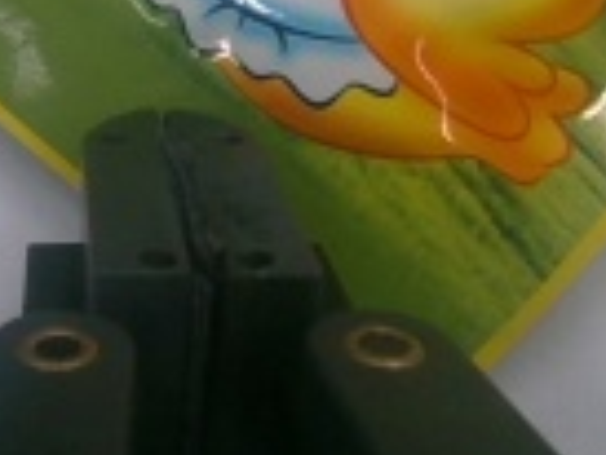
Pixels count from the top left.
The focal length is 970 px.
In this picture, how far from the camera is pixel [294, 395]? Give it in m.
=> About 0.072 metres from the camera.
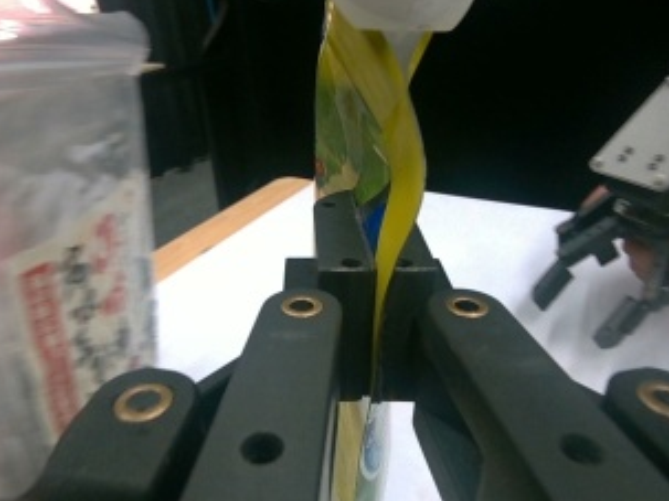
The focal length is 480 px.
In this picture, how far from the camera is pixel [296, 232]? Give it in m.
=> About 0.597 metres from the camera.
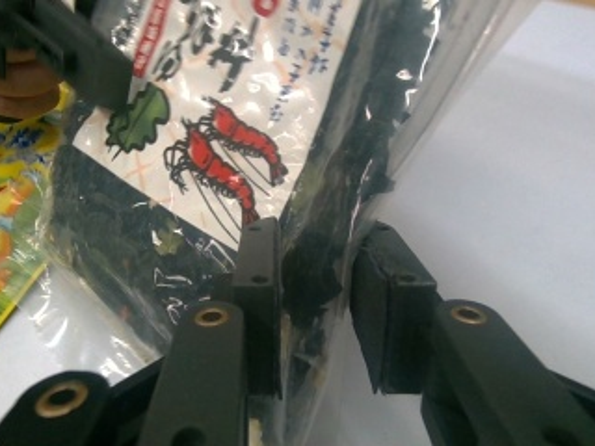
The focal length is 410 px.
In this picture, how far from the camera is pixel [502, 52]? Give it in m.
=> About 0.265 metres from the camera.
